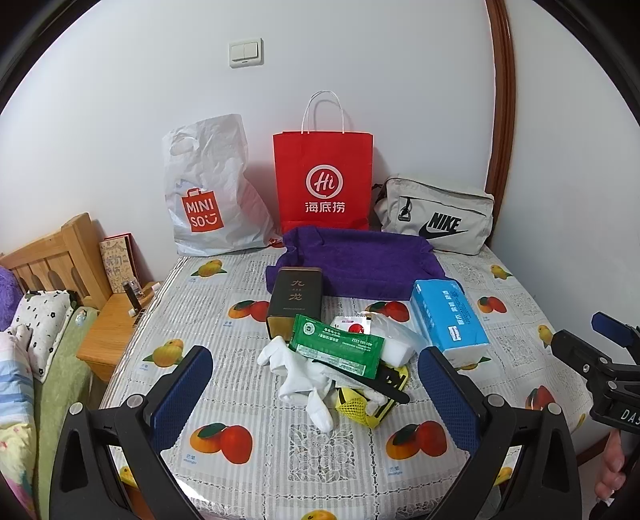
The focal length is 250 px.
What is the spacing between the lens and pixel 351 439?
25.2 centimetres

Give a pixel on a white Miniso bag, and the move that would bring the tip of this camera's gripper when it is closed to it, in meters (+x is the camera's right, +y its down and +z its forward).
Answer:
(208, 192), offset (-0.223, -0.212, 0.324)

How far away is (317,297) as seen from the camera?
14.71 inches

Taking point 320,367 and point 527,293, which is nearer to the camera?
point 320,367

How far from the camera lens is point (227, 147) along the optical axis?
0.424m

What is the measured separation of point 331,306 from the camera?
447 mm

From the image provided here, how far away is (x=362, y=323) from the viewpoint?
12.44 inches

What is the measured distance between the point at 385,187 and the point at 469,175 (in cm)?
34.8

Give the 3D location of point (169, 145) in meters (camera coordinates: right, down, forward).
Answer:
(-0.309, -0.280, 0.392)

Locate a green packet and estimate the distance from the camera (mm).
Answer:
(336, 351), 308 mm

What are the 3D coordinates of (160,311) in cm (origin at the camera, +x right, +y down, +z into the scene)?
(-31.5, 6.8, 42.2)

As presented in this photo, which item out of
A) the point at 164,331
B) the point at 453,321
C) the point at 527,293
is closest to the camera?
the point at 453,321

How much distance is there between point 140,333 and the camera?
371 mm

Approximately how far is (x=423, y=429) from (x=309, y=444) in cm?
14.8

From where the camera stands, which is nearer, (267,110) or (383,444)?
(383,444)

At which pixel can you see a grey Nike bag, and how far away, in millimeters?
[436, 218], 567 millimeters

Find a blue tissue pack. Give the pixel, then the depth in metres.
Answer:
(448, 318), 0.335 metres

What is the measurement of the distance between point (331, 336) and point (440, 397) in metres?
0.240

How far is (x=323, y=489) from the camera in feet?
0.656

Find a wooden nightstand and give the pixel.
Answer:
(116,324)

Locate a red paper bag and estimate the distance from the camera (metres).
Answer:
[324, 180], 0.545 metres

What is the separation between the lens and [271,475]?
212mm

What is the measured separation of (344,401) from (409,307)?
0.769 feet
